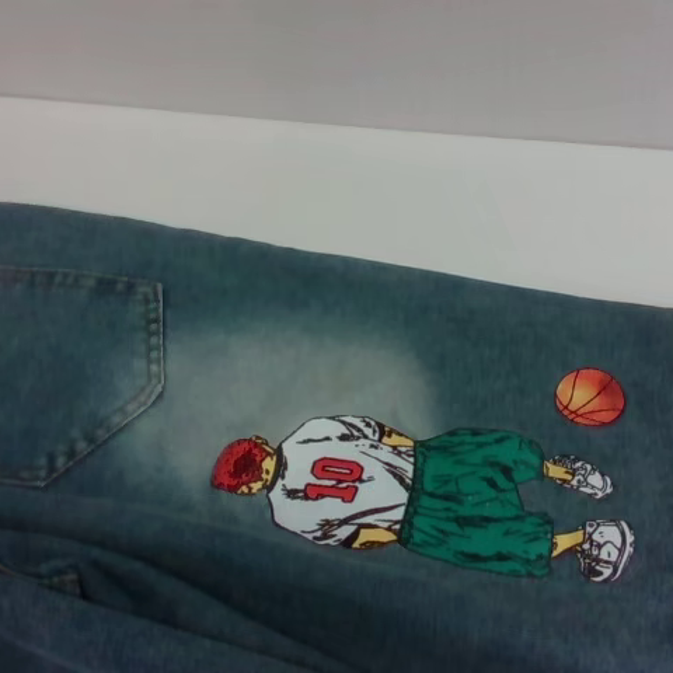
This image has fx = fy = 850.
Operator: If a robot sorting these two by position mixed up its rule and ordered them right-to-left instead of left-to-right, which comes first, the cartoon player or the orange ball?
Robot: the orange ball
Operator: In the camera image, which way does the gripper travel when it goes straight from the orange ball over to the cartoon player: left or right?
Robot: left
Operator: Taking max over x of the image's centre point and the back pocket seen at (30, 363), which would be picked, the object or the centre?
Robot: the centre
